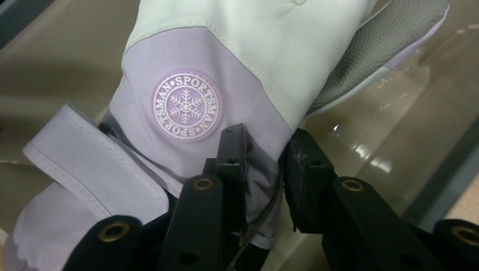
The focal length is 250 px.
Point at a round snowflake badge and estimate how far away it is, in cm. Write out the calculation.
Pixel: (186, 105)
Edge pixels: (186, 70), (186, 139)
Apparent size = 139 − 70 = 69 px
Physical size ≈ 2.4 cm
Distance = focal length × physical size / apparent size = 250 × 2.4 / 69 = 8.7 cm
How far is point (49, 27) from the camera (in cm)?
13.3
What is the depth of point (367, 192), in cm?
6.5
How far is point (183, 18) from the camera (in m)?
0.086
